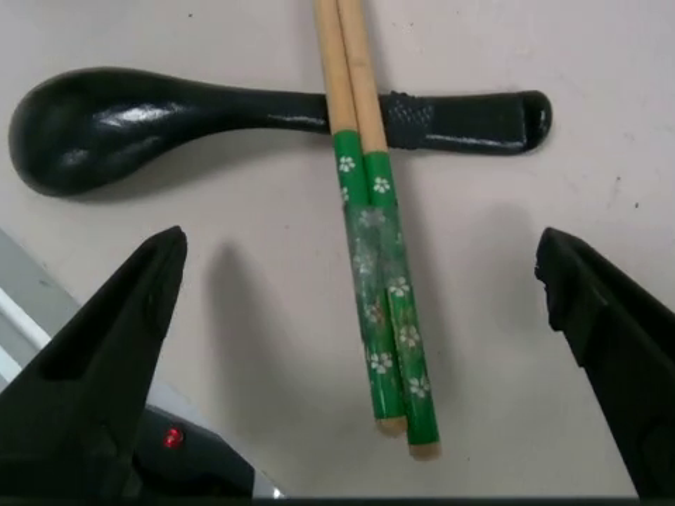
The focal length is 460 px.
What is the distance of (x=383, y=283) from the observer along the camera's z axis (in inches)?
4.40

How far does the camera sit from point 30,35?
0.152 meters

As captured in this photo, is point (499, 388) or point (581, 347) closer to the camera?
point (581, 347)

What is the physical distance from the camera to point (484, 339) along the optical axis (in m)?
0.133

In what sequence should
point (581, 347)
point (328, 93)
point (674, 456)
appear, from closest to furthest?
point (674, 456)
point (581, 347)
point (328, 93)

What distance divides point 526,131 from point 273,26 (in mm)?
86

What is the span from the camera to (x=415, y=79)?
14.4cm

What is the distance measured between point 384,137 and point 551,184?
5.5 centimetres

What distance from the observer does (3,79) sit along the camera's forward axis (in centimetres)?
15.0

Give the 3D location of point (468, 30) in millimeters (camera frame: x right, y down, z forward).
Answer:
(42, -71, 146)

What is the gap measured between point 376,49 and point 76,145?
9.4 centimetres

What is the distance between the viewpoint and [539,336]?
13.2 centimetres

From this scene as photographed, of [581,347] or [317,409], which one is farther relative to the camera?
[317,409]

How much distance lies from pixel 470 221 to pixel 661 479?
0.079 meters

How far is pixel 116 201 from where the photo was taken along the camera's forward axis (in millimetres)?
143

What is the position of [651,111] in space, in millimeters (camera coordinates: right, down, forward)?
(96, -43, 140)

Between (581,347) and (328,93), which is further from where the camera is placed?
(328,93)

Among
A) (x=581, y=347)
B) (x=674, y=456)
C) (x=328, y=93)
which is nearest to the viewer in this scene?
(x=674, y=456)

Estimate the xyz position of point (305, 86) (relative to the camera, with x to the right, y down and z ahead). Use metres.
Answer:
(-0.010, -0.053, 0.145)

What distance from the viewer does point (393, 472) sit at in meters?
0.129

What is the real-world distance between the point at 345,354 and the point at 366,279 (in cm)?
3.2

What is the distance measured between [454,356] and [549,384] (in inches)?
1.08

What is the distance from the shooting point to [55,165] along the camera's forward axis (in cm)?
13.1
